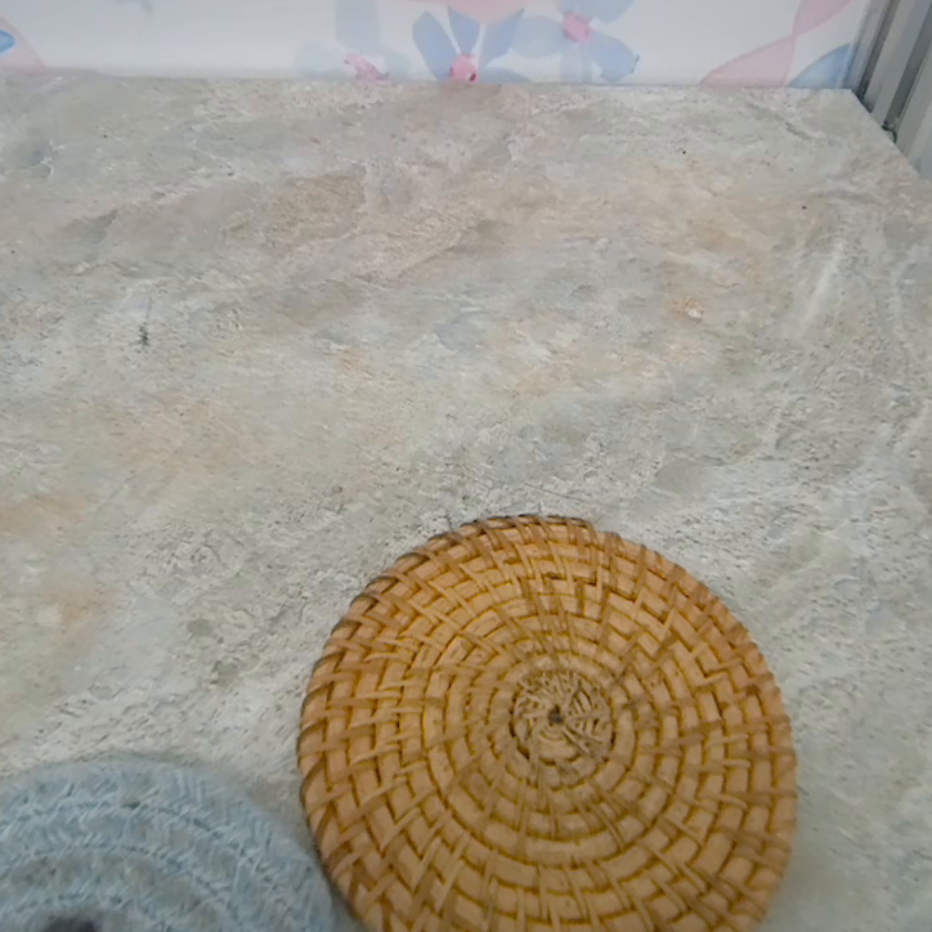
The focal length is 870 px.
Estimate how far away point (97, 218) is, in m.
0.296
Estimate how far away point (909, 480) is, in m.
0.255
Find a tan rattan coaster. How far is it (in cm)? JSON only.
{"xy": [542, 724], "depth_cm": 19.0}
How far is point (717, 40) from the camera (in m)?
0.438
